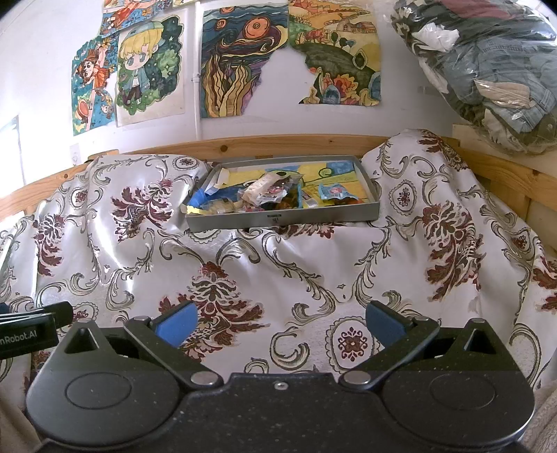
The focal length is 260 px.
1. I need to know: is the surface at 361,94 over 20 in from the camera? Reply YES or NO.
YES
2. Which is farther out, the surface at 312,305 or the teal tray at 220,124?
I don't see a teal tray.
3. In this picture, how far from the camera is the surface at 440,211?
Around 13.5 in.
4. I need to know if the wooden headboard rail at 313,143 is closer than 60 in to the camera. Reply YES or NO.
YES
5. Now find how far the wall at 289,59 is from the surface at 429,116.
The distance is about 17.8 in.
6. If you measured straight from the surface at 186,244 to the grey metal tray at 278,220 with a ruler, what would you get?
About 6.3 in apart.
